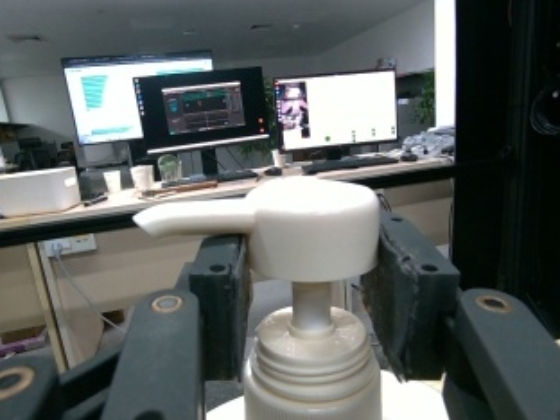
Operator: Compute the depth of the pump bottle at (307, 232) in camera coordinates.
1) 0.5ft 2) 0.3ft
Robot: 2
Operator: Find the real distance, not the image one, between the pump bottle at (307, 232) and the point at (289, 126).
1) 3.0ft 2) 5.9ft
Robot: 2
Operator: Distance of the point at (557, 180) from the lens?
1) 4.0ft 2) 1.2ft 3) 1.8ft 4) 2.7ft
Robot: 1
